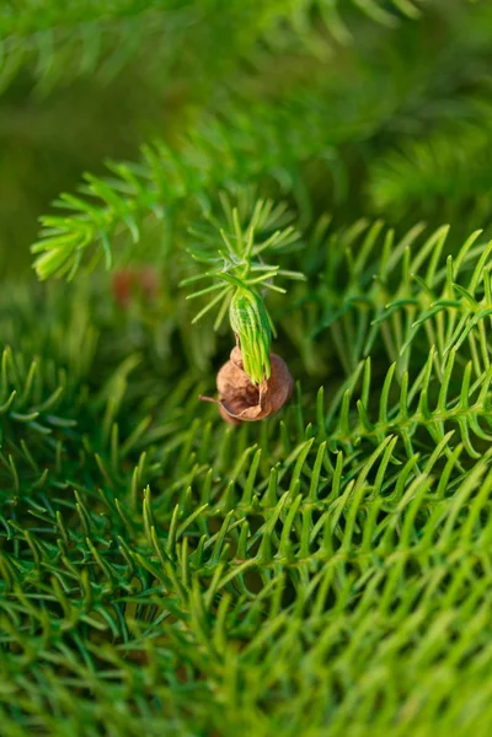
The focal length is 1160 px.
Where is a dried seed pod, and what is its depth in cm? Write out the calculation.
Location: (250, 393)
Endpoints: (202, 398), (293, 382)
Apparent size = √((293 − 202)² + (398 − 382)²) = 92 px
Physical size ≈ 1.5 cm
Depth = focal length × physical size ÷ apparent size = 1160 × 1.5 ÷ 92 = 18.9 cm
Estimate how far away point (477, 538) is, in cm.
16.3
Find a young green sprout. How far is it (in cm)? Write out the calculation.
Location: (245, 278)
Endpoints: (238, 209), (255, 383)
Apparent size = √((255 − 238)² + (383 − 209)²) = 175 px
Physical size ≈ 2.9 cm
Depth = focal length × physical size ÷ apparent size = 1160 × 2.9 ÷ 175 = 19.2 cm
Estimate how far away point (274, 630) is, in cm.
16.0
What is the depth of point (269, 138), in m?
0.246
